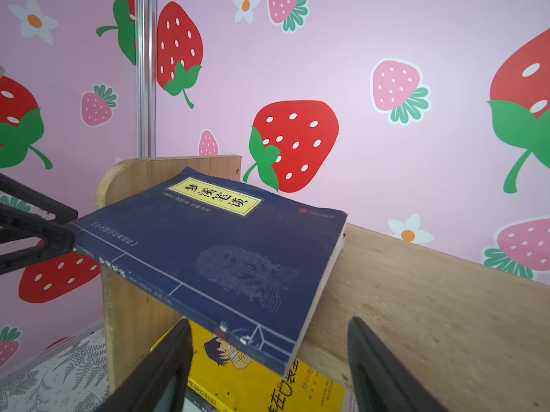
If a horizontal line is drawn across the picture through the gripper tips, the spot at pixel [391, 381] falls below it.
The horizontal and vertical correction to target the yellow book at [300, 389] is 1.4 inches to the right and 7.7 inches down.
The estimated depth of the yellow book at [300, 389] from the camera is 9.8 inches.
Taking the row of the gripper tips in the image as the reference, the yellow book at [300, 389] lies below it.
